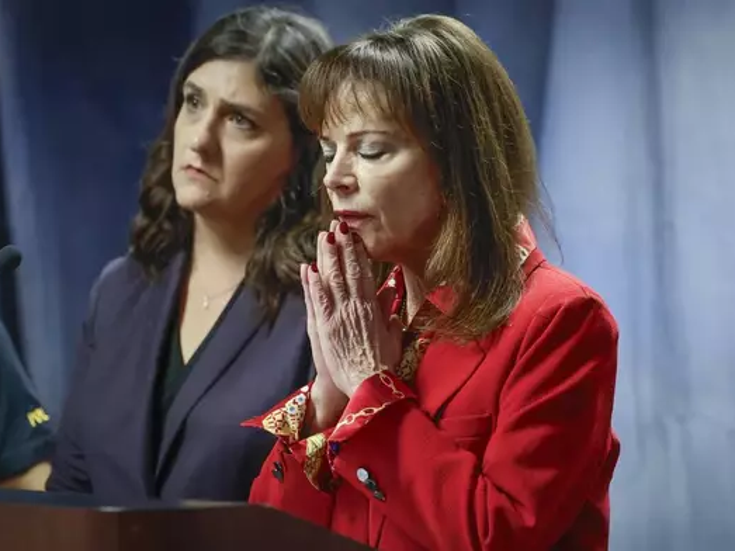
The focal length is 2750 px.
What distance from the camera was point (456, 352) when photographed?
434cm

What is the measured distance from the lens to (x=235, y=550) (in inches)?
120

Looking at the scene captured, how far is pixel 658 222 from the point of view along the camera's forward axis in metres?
5.23

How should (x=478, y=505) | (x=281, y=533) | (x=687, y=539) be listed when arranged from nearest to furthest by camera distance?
(x=281, y=533) → (x=478, y=505) → (x=687, y=539)

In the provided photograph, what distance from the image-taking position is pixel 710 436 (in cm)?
520

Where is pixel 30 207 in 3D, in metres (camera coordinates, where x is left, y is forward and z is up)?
(0.74, 6.07, 0.15)

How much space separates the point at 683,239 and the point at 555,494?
4.26 ft

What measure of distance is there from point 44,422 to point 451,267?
1838mm

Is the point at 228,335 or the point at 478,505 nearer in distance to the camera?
the point at 478,505

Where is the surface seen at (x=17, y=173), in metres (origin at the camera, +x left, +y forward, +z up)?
(0.78, 6.11, 0.23)

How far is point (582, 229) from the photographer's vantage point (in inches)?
209

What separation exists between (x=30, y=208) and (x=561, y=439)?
2.32 m

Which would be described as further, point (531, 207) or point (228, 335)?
point (228, 335)

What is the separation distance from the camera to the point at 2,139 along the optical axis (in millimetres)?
6131

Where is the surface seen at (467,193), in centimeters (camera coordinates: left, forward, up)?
(-16, 438, 13)

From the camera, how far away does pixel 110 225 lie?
5.94 m

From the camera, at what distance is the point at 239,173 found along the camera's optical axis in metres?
5.65

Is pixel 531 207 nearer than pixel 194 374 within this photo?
Yes

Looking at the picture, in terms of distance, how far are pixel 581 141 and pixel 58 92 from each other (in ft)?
4.40

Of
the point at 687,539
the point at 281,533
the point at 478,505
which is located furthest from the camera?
the point at 687,539

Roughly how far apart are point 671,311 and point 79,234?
1441 mm

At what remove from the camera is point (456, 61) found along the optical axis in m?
4.35

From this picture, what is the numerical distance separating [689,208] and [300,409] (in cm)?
104
